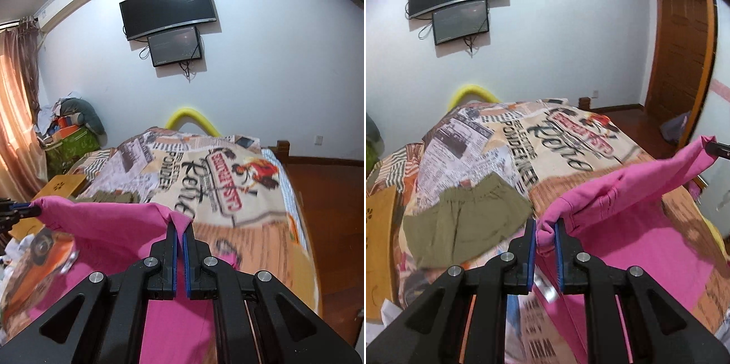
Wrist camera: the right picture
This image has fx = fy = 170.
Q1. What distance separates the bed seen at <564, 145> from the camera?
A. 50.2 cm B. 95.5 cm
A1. A.

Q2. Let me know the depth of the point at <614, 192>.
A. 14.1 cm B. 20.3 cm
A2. A.

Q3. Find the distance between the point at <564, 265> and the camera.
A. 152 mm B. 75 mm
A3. B.

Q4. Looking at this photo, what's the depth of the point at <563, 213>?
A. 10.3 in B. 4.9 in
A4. B.

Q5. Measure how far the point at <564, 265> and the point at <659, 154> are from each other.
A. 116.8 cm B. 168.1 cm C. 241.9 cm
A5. B.

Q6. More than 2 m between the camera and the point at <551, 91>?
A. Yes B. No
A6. B.

